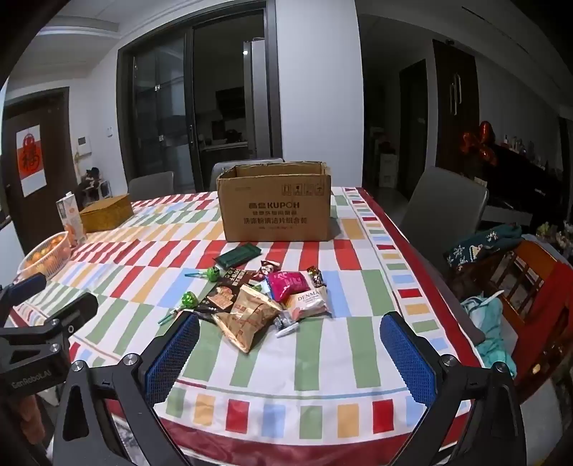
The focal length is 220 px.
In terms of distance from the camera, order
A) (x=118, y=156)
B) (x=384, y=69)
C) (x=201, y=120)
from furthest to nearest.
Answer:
(x=201, y=120) → (x=384, y=69) → (x=118, y=156)

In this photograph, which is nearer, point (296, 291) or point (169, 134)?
point (296, 291)

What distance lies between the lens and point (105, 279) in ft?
1.219

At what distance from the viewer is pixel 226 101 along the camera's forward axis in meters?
3.034

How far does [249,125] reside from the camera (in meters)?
1.635

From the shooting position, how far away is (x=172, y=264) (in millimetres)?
425

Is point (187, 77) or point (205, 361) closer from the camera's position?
point (205, 361)

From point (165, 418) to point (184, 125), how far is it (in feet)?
6.468

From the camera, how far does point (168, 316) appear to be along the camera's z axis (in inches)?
11.34

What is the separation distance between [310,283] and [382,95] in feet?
12.604

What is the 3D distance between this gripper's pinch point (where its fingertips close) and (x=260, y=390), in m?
0.140

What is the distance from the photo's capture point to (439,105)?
1.649 meters

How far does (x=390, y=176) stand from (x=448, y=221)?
3087 millimetres

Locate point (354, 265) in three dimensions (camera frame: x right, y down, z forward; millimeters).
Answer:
(119, 35, 396)

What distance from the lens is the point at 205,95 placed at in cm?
293.6

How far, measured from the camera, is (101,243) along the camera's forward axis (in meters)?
0.537

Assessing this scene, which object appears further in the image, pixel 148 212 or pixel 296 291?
pixel 148 212

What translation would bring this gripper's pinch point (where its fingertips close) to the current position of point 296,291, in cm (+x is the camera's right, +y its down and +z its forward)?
(0.9, 2.9, 18.8)

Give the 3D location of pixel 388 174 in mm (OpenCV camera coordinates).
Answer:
(1650, -1221, 3297)

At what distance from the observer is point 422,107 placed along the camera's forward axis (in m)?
2.069

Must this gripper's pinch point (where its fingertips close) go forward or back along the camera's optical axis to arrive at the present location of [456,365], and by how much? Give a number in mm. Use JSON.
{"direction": "back", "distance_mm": 74}

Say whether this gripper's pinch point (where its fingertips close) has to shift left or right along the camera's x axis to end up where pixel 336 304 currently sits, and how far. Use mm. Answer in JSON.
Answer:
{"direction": "right", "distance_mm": 69}

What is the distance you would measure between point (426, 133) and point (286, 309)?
9.673ft

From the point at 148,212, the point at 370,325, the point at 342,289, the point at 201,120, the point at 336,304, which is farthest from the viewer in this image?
the point at 201,120

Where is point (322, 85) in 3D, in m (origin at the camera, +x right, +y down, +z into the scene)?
(0.226, -1.109, 1.215)

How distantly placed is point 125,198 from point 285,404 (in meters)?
0.895

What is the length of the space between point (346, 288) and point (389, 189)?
141.10 inches
